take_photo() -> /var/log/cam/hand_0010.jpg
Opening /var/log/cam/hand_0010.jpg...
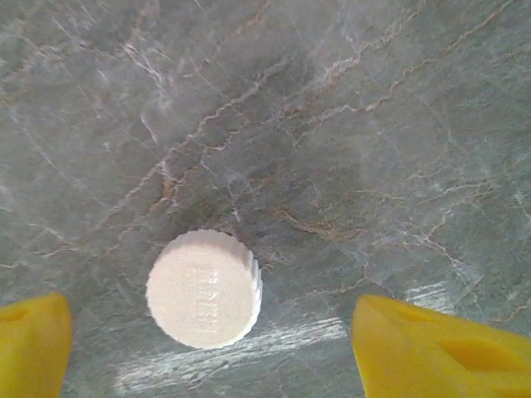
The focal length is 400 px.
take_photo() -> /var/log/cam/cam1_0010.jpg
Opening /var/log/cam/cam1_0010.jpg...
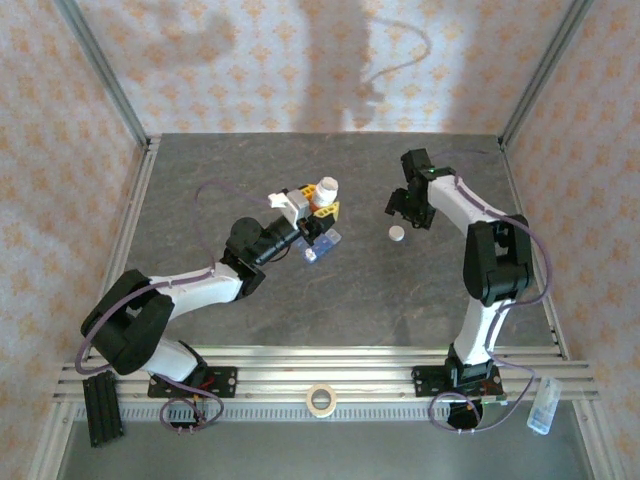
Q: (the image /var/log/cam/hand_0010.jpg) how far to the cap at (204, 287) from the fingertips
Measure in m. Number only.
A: 0.05
